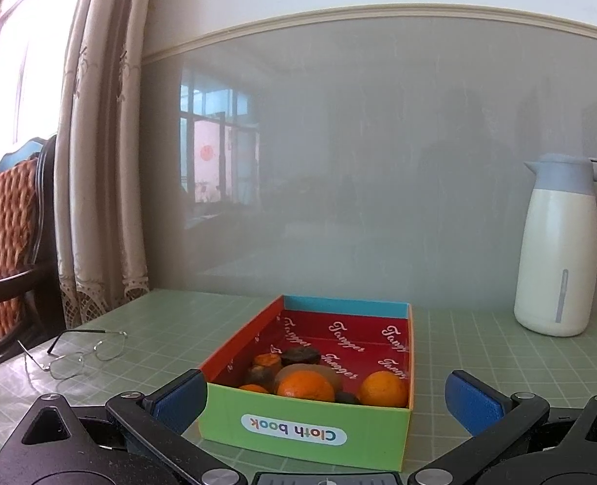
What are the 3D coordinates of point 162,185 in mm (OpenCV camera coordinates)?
(-302, -131, 765)

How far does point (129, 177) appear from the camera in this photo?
2.325ft

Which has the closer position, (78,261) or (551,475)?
(551,475)

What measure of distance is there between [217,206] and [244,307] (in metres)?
0.223

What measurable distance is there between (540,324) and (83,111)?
3.005 ft

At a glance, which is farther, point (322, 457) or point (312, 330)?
point (312, 330)

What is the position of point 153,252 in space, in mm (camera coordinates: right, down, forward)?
(-335, 16, 794)

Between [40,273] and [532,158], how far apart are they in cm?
103.4

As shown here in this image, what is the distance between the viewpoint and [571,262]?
40.2cm

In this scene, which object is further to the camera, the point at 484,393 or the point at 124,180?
the point at 124,180

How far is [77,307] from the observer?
2.229 feet

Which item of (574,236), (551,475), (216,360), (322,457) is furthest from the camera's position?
(574,236)

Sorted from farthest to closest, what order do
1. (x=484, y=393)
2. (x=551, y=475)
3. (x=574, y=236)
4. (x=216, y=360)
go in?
(x=574, y=236), (x=216, y=360), (x=484, y=393), (x=551, y=475)

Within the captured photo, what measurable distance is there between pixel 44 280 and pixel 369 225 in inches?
29.02

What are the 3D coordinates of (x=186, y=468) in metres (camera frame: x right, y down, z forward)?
(-0.023, 0.043, 0.059)

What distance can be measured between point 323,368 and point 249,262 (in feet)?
1.424

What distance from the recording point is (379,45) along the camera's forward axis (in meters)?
0.583

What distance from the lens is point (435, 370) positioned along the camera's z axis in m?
0.371

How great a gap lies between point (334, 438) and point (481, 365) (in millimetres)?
241

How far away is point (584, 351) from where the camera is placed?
1.192 feet

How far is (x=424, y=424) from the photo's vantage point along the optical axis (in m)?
0.276

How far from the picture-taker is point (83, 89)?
626 mm

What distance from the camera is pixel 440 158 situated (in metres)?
0.575
